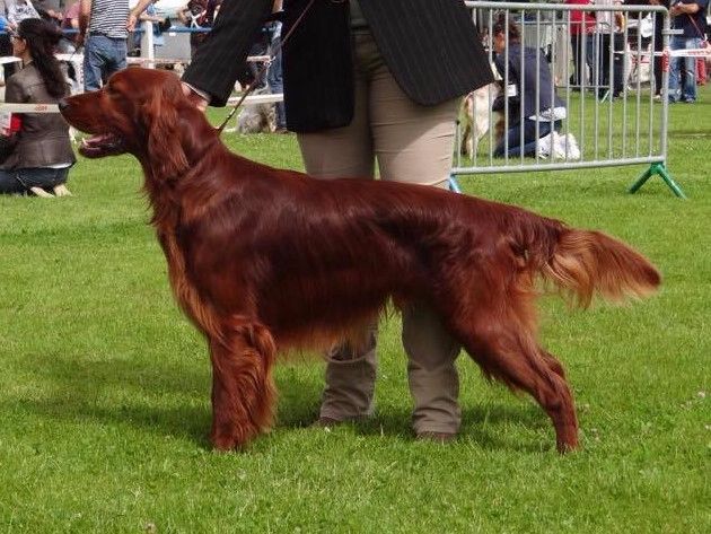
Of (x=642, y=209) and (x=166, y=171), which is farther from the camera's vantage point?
(x=642, y=209)

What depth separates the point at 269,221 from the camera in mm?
4262

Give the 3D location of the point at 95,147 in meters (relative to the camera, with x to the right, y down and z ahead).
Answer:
(-0.84, -0.39, 4.28)

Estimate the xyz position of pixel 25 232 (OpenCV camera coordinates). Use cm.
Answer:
(-231, -24, 926)

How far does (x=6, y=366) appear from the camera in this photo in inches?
228

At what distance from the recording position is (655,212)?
9.47 m

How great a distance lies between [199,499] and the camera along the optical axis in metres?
3.93

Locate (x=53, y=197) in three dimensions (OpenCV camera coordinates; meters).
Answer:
(-2.53, -0.59, 11.10)

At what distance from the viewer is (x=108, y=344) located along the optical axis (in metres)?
6.14

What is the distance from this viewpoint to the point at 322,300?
436cm

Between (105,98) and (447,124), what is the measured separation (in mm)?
1166

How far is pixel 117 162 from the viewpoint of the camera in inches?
537

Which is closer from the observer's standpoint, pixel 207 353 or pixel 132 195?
pixel 207 353

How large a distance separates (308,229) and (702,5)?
57.7 feet

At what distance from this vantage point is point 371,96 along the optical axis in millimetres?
4555

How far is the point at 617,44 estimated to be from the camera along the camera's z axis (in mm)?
20766

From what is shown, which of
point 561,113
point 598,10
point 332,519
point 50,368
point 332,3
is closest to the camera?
point 332,519

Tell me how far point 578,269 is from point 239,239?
3.60 feet

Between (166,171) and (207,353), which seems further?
(207,353)

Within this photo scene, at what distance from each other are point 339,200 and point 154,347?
2.11m

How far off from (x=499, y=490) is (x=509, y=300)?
0.64 m

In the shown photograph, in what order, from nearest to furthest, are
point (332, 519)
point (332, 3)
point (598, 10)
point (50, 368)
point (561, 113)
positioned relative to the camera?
point (332, 519), point (332, 3), point (50, 368), point (598, 10), point (561, 113)

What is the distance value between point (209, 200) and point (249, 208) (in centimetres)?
13
